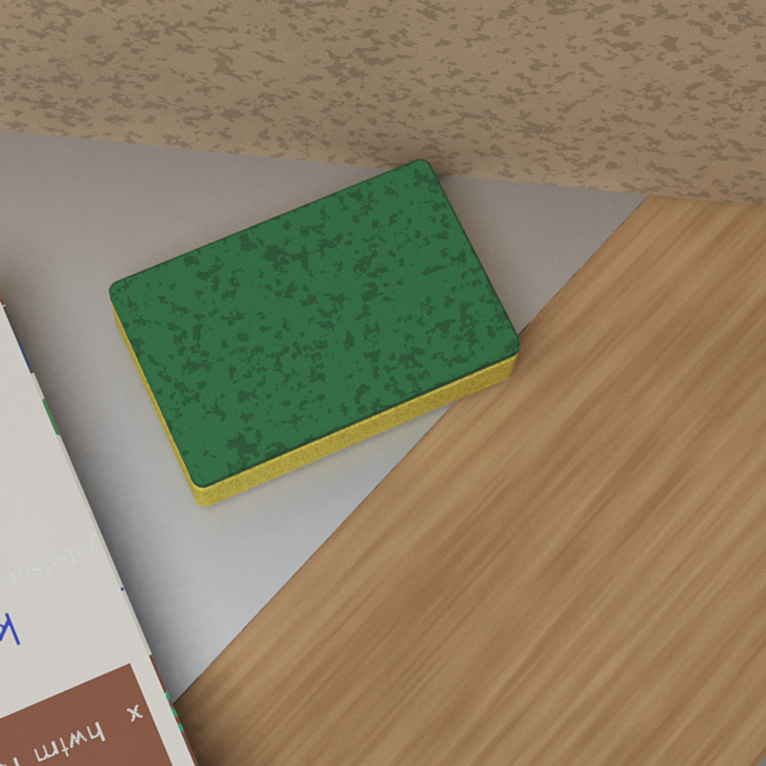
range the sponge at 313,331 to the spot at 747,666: 16 cm
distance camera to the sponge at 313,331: 63 cm
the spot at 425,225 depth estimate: 64 cm
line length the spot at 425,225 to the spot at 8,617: 17 cm
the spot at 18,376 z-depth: 61 cm
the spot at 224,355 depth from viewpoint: 62 cm
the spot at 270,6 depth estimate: 58 cm
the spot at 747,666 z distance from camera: 63 cm
